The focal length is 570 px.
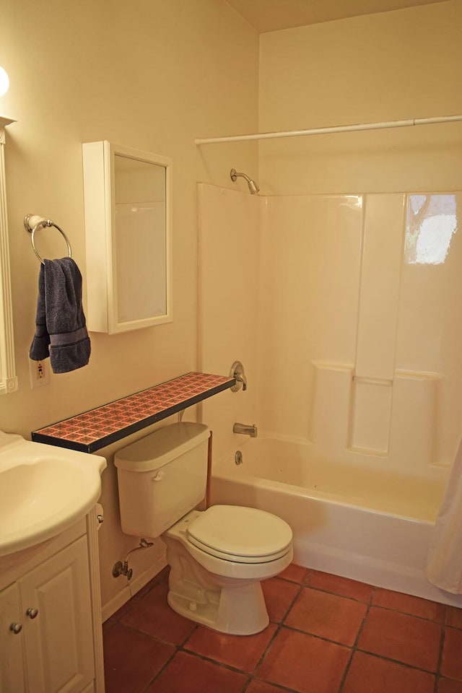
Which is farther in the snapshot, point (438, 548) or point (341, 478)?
point (341, 478)

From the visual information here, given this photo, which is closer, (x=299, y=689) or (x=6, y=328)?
(x=6, y=328)

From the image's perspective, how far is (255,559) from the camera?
6.84ft

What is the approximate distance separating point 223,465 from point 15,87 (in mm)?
1959

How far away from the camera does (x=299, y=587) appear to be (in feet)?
8.30

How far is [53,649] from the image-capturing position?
1521mm

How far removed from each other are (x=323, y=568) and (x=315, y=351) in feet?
3.84

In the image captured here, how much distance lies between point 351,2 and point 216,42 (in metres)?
0.70

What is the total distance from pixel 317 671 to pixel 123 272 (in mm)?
1603

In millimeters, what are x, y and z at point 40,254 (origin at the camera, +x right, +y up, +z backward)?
(-605, 291, -1791)

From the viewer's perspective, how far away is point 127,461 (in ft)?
6.90

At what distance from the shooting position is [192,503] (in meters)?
2.39

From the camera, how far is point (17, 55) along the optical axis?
5.43 ft

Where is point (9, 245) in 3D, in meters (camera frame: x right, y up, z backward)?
(-0.66, 0.30, -1.67)

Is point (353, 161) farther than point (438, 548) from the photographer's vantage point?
Yes

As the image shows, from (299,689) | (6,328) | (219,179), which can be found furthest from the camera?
(219,179)

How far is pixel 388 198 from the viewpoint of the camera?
2957 mm

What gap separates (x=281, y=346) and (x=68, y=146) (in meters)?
1.81

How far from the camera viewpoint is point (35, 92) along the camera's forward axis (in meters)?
1.73

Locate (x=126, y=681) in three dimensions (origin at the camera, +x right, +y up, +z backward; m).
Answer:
(-0.36, -1.17, -1.97)

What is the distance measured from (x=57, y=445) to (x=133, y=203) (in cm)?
91

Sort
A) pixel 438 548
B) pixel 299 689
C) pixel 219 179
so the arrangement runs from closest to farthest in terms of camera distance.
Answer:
pixel 299 689 → pixel 438 548 → pixel 219 179

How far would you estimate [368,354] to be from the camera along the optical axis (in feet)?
10.2
